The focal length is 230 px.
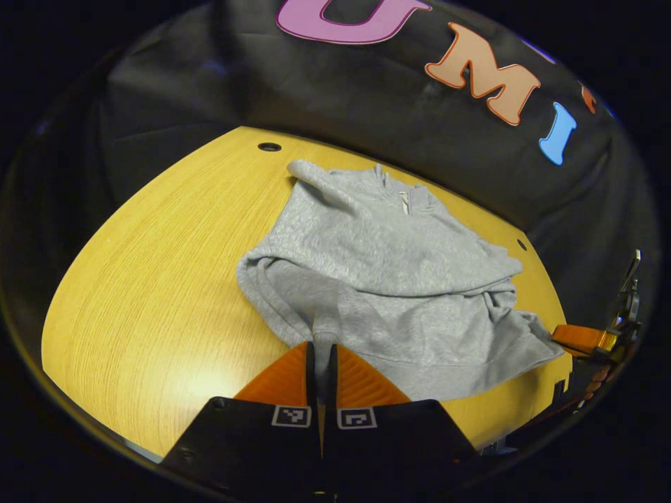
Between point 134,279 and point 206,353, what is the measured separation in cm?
12.6

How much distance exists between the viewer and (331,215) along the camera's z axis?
26.9 centimetres

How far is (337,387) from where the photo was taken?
8.9 cm

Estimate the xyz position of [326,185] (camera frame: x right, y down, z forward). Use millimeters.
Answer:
(-11, -95, 272)

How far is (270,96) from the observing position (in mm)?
383

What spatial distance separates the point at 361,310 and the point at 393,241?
10.6 cm

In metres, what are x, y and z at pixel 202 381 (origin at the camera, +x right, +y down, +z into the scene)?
(-0.111, 0.125, 0.134)

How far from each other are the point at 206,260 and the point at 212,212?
0.092m

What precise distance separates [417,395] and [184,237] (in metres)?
0.319

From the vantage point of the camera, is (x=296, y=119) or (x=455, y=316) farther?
(x=296, y=119)

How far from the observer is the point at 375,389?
0.086 meters

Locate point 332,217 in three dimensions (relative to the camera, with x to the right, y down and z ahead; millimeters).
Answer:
(-4, -46, 265)

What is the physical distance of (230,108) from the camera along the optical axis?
0.399 m

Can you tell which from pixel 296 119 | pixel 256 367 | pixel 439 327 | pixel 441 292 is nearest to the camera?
pixel 256 367

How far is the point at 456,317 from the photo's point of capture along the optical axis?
237 millimetres

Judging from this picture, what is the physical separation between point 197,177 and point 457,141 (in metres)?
0.571

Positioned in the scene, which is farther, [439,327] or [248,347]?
[439,327]

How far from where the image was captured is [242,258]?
21.2 centimetres

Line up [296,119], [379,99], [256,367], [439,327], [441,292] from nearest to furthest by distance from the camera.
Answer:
[256,367] < [439,327] < [441,292] < [379,99] < [296,119]

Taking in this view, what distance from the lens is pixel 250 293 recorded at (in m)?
0.194

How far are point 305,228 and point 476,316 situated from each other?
0.263 m

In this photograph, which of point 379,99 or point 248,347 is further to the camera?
point 379,99

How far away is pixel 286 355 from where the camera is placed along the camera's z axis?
4.61 inches
